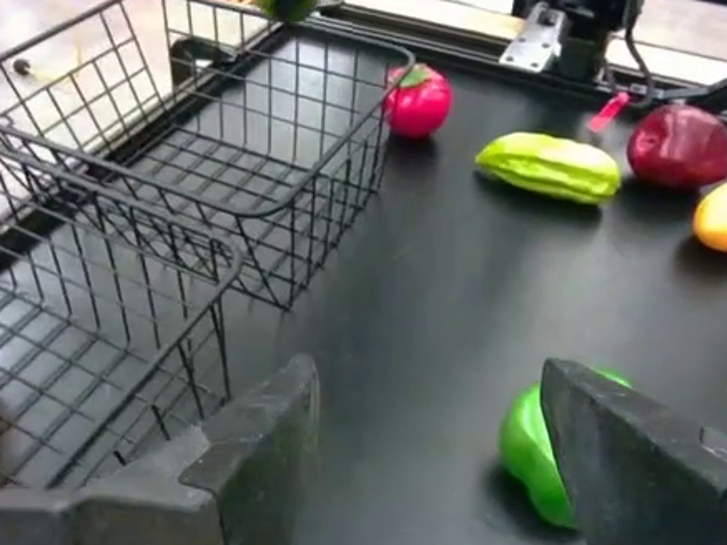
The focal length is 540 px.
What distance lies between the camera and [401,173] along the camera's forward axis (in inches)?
20.56

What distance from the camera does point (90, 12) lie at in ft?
1.597

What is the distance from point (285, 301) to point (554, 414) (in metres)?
0.333

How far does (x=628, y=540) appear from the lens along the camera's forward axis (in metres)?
0.073

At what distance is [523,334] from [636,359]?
8.2 cm

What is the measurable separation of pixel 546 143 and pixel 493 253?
0.114 meters

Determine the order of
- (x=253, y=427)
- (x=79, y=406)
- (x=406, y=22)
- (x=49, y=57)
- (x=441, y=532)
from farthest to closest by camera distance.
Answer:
(x=49, y=57) > (x=406, y=22) > (x=79, y=406) > (x=441, y=532) > (x=253, y=427)

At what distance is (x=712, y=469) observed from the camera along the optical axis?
6.0cm

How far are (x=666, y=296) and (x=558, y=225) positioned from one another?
0.107 meters

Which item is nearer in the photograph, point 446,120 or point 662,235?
point 662,235

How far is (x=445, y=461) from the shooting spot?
0.330 meters

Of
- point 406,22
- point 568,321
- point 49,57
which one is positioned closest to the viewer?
point 568,321

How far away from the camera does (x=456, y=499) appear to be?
315mm

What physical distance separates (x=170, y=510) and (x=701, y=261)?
1.628 feet

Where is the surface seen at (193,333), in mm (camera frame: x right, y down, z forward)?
(-124, 45, 399)

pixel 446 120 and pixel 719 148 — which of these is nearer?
pixel 719 148

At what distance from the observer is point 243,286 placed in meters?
0.420

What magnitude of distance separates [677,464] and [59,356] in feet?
1.349

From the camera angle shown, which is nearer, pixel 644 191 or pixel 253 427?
pixel 253 427

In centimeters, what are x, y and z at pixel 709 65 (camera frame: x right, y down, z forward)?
(43.1, -25.8, 65.5)

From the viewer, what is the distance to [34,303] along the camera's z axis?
416mm

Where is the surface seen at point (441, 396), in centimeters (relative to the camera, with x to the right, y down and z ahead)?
(5.3, 8.4, 36.0)

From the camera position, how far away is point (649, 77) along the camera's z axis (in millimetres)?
593
